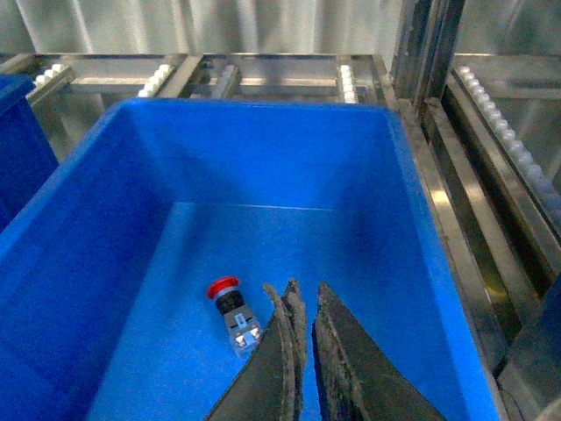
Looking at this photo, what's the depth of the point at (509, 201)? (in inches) 22.7 in
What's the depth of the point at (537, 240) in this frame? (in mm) 494 mm
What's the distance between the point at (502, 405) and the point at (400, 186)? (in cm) 22.8 cm
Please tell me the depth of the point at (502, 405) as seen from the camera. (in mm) 325 mm
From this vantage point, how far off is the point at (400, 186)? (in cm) 35.7 cm
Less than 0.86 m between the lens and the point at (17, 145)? yes
